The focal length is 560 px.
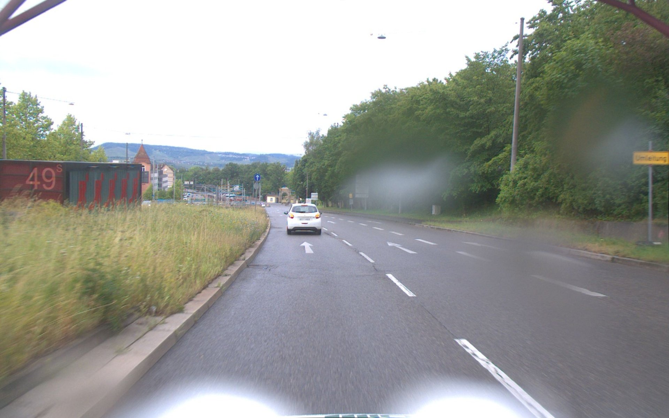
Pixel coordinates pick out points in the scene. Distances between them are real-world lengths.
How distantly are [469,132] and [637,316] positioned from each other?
35.2 metres

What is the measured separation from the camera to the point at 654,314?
8.18m

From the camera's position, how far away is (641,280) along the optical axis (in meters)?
11.7

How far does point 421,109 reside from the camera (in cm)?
4968

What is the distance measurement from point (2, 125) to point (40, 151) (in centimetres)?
1121

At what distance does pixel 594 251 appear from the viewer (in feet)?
55.6

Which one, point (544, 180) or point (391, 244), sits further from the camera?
point (544, 180)

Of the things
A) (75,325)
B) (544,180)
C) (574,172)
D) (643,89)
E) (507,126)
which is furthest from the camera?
(507,126)

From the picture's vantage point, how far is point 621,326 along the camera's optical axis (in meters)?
7.40

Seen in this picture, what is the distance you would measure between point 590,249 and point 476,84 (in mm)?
25885

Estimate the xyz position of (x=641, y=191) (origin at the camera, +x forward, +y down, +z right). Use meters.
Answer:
(20.03, -0.47, 10.72)

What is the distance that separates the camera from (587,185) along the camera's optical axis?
20.7m

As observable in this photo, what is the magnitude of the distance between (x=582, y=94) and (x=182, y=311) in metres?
18.3

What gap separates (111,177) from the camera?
29136 mm

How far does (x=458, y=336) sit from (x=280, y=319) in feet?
7.74

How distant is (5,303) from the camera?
4331 mm

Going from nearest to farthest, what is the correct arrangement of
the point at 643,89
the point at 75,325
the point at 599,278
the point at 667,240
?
the point at 75,325
the point at 599,278
the point at 667,240
the point at 643,89

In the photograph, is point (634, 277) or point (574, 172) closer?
point (634, 277)

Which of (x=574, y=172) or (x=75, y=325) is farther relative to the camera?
(x=574, y=172)

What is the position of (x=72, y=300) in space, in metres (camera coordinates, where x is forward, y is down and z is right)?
(5.26, 0.84, -2.50)

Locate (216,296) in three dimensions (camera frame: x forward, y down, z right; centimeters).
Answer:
(870, 135, -191)

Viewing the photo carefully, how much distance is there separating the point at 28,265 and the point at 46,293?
105 centimetres

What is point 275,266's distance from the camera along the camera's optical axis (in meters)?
14.1
